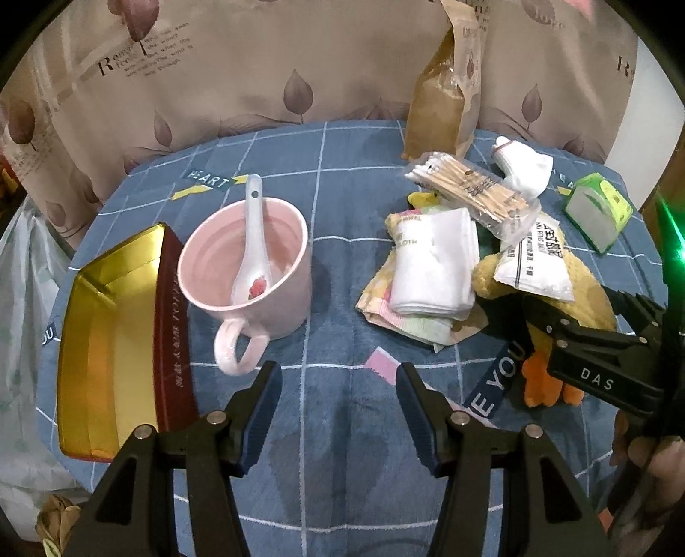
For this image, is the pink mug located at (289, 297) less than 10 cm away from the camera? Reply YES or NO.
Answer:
NO
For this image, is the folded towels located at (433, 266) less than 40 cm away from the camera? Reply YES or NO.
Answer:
YES
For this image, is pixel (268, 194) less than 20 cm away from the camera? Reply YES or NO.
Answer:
NO
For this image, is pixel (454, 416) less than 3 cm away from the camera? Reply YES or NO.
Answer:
NO
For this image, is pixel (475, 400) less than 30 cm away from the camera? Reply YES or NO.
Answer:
YES
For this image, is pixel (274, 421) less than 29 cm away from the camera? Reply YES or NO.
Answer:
YES
